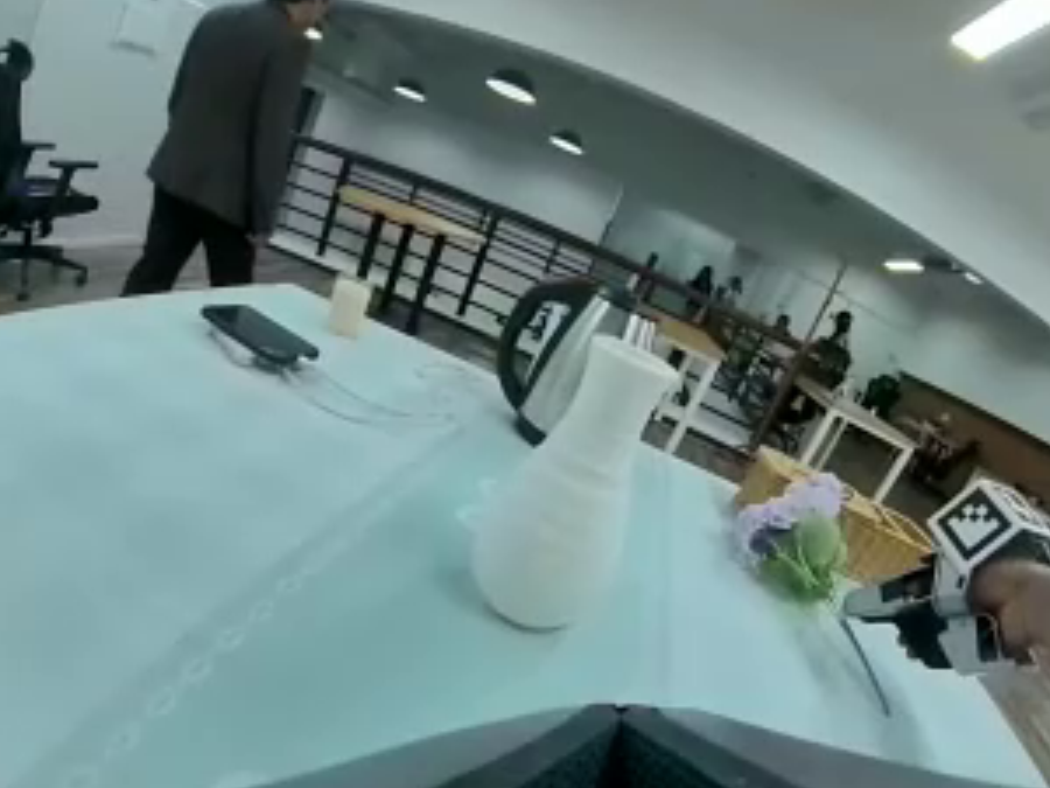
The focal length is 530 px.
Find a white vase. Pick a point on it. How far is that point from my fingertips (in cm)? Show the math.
Where the fingertips would meet: at (643, 699), depth ~ 11.0 cm
White vase: at (551, 527), depth ~ 32.1 cm
Forward = object depth - fingertip depth = 32.1 - 11.0 = 21.1 cm
Right of the fingertips ~ -4.2 cm
Down from the fingertips ~ -1.0 cm
Distance = sqrt(forward**2 + right**2 + down**2) = sqrt(21.1**2 + (-4.2)**2 + (-1.0)**2) = 21.5 cm
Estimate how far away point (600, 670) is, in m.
0.347
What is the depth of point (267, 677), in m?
0.230
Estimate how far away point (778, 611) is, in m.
0.527
